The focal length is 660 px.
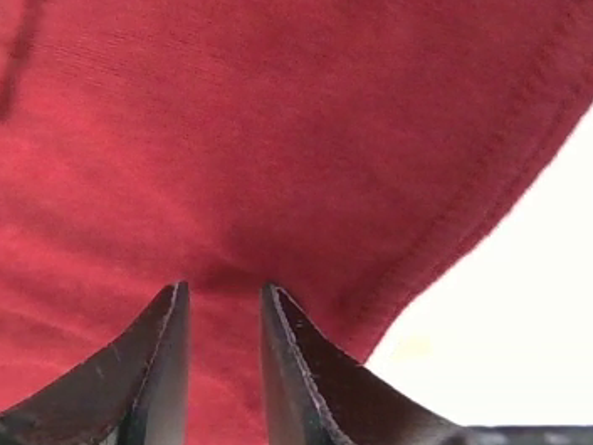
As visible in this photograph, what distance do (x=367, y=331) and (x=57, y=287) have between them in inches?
3.01

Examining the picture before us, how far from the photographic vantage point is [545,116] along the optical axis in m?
0.116

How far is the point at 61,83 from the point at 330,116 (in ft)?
0.176

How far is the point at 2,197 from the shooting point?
14.7 cm

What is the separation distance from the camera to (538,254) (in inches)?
5.49

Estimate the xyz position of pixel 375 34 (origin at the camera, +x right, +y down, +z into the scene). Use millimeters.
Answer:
(13, -32, 114)

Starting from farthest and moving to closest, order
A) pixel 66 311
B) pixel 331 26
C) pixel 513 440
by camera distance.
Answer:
1. pixel 66 311
2. pixel 331 26
3. pixel 513 440

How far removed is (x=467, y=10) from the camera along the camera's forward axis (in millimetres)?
110

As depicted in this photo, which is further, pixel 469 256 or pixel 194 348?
pixel 194 348

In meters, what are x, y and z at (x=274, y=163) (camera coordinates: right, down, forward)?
(-0.005, -0.012, 0.130)

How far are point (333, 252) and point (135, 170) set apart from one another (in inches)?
1.77

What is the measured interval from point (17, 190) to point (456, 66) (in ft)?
0.319

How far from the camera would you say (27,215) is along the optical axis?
0.149 m

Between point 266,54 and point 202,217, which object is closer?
point 266,54

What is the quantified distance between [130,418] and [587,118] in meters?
0.093

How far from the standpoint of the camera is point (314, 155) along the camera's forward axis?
0.421ft

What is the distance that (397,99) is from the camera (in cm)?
12.0

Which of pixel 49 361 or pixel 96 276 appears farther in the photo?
pixel 49 361

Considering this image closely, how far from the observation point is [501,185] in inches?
4.92

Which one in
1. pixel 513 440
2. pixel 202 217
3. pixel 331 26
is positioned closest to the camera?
pixel 513 440

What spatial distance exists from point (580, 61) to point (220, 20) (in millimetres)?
60

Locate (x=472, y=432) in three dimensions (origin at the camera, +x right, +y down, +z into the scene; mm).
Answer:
(9, 11, 35)

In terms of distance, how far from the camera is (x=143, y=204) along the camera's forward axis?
14.2 centimetres
